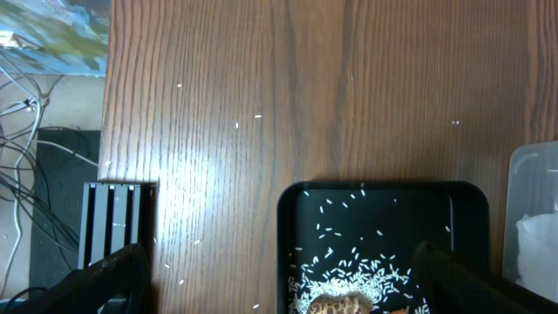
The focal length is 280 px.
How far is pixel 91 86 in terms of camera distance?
116.1 cm

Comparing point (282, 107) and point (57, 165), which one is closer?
point (282, 107)

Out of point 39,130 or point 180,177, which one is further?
point 39,130

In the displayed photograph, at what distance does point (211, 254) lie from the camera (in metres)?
0.295

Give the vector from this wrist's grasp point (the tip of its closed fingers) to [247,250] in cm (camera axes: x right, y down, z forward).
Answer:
(-3.4, 6.3, 19.9)

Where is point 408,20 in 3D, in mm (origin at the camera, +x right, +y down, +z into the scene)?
(134, -145, 297)

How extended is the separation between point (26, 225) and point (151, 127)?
1253 millimetres

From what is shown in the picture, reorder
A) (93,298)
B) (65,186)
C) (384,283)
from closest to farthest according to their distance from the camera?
(93,298) → (384,283) → (65,186)

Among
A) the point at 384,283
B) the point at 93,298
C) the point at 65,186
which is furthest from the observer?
the point at 65,186

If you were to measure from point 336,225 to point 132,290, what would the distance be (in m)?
0.228

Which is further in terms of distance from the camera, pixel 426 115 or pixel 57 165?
pixel 57 165

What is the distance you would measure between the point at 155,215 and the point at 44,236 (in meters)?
1.193

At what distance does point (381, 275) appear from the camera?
0.284 meters

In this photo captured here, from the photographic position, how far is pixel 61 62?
3.357ft

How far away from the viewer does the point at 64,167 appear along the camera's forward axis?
1139 mm

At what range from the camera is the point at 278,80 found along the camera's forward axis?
299 mm

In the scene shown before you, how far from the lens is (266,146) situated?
0.297 m

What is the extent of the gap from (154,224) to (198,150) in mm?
91

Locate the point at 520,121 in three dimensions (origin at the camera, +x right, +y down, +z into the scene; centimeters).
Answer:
(24.7, -3.7, 28.9)

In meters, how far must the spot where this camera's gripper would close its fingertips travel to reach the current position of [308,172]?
0.202

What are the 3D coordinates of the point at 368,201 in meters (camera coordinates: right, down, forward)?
(0.089, 0.044, 0.288)

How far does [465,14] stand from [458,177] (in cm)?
17.2

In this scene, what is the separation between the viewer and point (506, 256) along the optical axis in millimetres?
281

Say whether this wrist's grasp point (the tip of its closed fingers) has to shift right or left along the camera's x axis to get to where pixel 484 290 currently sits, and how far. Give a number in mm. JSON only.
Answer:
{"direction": "right", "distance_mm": 49}

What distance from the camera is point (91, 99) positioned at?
115.9cm

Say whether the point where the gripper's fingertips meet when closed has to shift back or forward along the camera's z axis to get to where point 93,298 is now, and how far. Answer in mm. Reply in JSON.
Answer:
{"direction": "back", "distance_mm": 27}

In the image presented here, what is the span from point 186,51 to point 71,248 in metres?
1.194
